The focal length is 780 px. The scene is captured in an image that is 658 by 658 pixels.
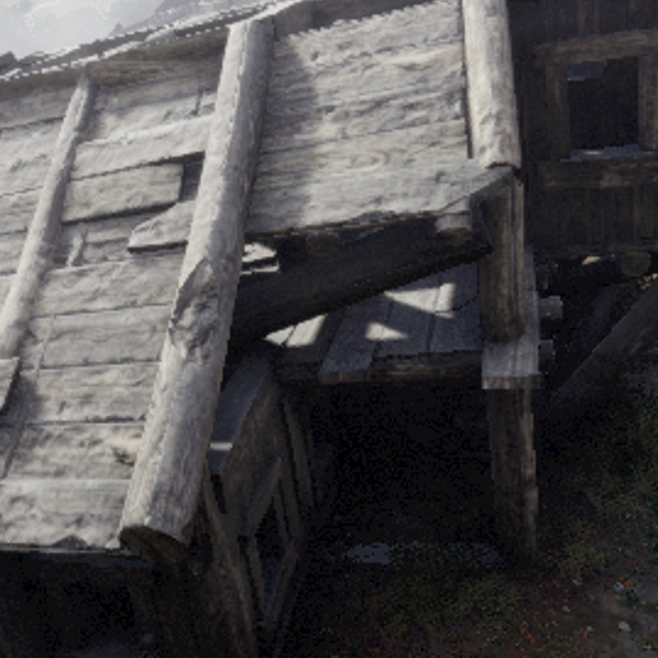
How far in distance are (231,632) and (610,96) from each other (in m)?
10.3

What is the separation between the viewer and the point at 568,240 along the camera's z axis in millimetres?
9821

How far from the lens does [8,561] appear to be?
6.85m

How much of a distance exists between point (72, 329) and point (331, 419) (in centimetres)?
449

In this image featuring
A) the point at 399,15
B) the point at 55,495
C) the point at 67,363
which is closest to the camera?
the point at 55,495

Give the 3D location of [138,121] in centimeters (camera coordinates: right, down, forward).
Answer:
(-222, -232, 904)

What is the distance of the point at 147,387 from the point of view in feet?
21.9

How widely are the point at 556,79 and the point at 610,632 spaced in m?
5.68

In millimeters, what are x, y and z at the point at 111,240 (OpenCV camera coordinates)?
(-2280, -881, 8003)

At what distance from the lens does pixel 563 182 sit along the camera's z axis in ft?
31.1

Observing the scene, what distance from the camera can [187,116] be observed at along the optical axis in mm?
8855

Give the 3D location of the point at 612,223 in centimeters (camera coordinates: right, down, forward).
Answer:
(307, -109, 969)

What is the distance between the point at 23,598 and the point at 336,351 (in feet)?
13.2

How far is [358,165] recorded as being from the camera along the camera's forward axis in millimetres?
7726

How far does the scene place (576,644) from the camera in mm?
7839

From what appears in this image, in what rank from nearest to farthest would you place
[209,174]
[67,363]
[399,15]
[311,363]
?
[67,363] < [209,174] < [311,363] < [399,15]

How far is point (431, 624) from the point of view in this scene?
8.23m

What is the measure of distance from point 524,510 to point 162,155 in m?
5.38

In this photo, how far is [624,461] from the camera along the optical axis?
1045 cm

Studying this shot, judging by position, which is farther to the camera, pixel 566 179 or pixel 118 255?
pixel 566 179

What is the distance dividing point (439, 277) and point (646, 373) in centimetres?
446

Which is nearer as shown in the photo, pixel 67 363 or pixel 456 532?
pixel 67 363
